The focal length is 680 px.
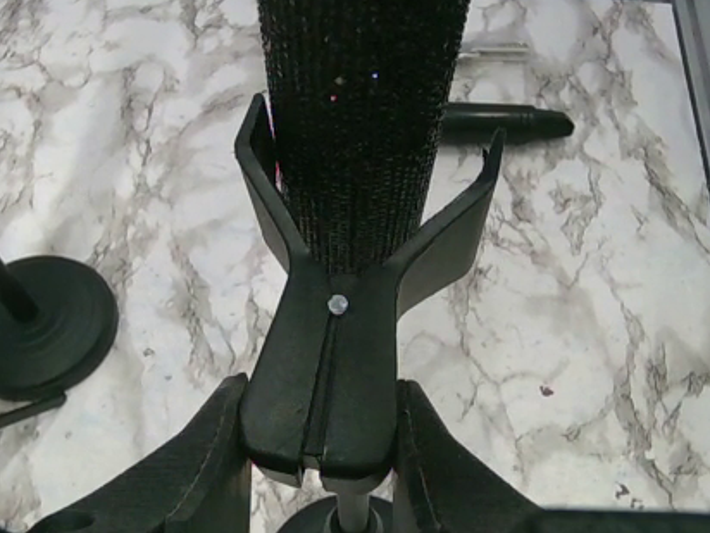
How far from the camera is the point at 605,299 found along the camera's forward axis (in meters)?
0.501

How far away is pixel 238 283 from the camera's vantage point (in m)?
0.505

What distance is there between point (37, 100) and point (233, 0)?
0.717ft

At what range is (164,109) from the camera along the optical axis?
60.7 cm

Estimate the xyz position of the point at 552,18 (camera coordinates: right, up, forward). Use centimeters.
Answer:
(19.7, 24.7, 68.9)

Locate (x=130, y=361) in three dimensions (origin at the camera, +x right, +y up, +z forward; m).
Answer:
(-0.156, -0.066, 0.466)

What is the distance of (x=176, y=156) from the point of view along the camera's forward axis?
576 mm

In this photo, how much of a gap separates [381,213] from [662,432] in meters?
0.381

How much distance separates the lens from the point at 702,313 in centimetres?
49.5

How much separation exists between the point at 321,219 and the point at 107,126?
50.8 centimetres

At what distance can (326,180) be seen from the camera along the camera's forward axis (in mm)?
135

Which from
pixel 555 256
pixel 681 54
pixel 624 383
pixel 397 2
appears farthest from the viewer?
pixel 681 54

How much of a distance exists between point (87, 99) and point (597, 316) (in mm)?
474

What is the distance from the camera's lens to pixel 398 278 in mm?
133

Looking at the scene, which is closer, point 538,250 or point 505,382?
point 505,382

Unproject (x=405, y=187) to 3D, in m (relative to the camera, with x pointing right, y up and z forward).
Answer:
(0.010, 0.016, 0.139)

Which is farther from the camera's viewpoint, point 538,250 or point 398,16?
point 538,250

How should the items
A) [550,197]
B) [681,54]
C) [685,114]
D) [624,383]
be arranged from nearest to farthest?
[624,383], [550,197], [685,114], [681,54]

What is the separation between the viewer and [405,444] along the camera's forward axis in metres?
0.105

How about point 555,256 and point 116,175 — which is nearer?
point 555,256

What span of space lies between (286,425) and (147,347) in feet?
1.274

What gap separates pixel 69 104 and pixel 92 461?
1.107 ft

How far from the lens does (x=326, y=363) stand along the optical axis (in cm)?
12.0
